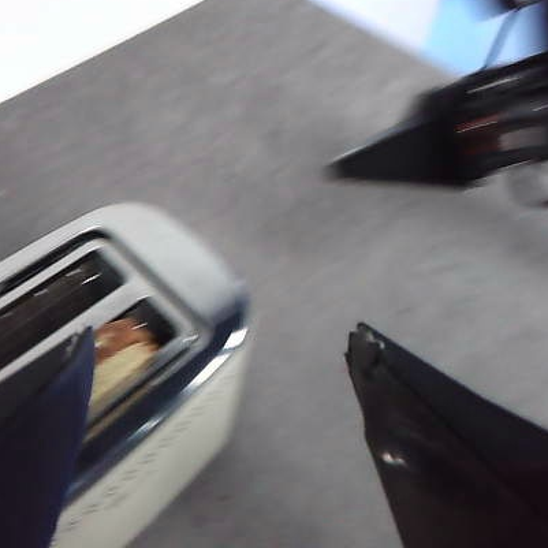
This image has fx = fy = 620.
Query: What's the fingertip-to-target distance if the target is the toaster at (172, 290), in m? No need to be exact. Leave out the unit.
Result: 0.28
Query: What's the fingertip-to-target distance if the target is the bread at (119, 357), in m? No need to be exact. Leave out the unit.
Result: 0.25
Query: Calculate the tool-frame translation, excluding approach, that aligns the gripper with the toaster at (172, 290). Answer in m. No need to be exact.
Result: 0.03 left and 0.11 down
